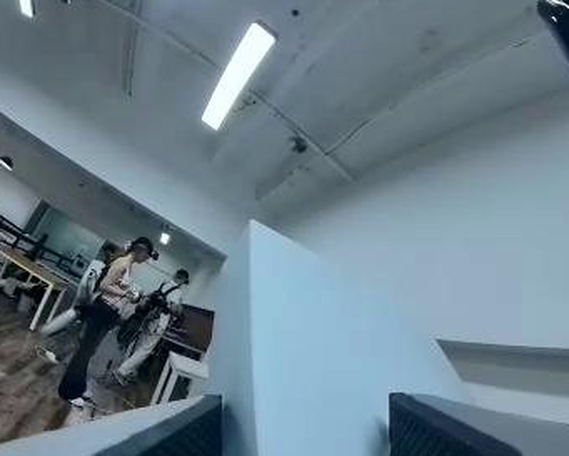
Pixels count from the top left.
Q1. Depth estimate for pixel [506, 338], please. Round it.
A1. 72 cm

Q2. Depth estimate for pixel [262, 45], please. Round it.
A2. 157 cm

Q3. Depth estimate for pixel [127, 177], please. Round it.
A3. 300 cm

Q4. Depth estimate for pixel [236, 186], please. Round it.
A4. 376 cm

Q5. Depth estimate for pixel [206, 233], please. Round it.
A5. 335 cm

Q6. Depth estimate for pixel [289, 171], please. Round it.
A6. 308 cm

